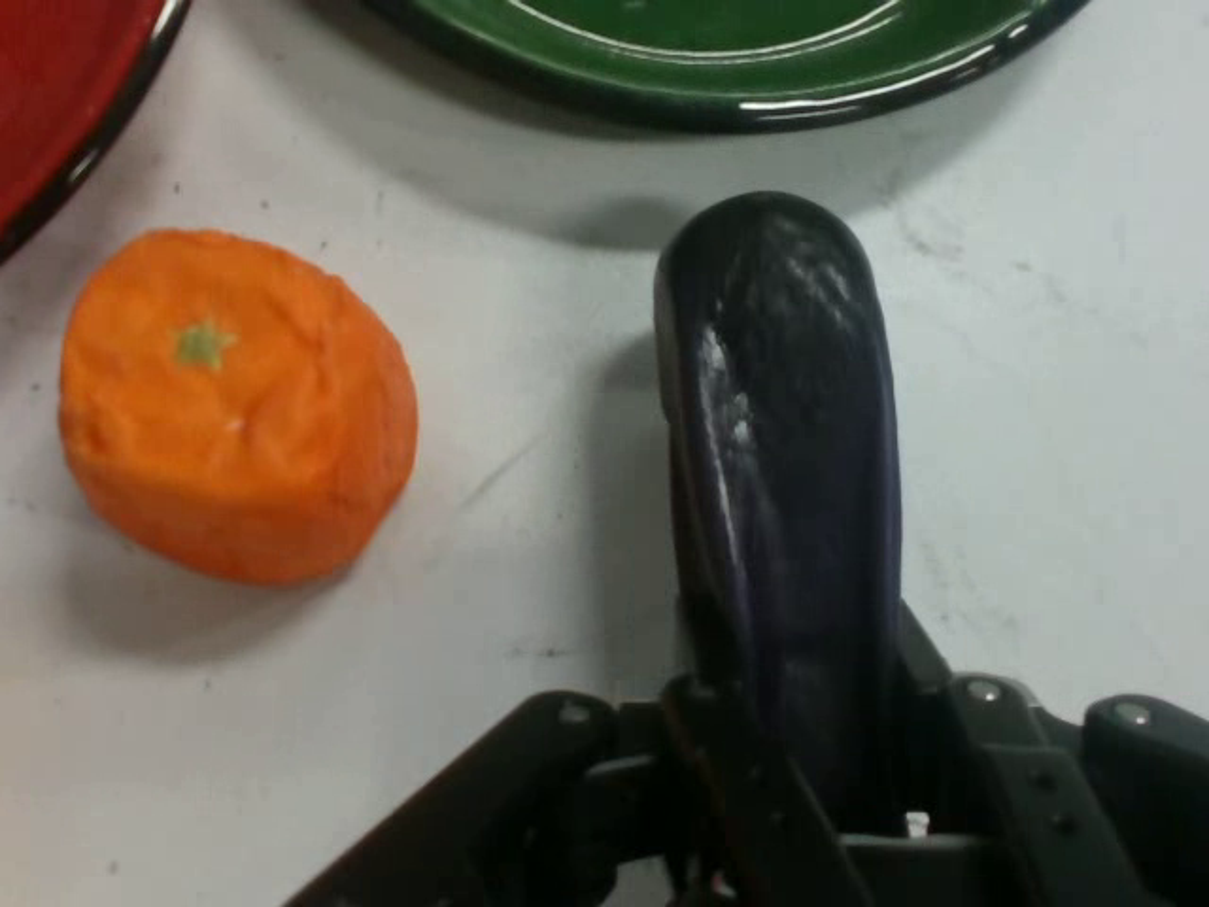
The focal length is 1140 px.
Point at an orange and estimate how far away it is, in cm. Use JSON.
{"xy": [237, 401], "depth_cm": 18.2}
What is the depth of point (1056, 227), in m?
0.262
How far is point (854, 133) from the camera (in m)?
0.261
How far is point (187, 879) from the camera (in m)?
0.212
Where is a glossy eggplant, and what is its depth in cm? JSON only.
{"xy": [783, 454], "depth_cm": 16.7}
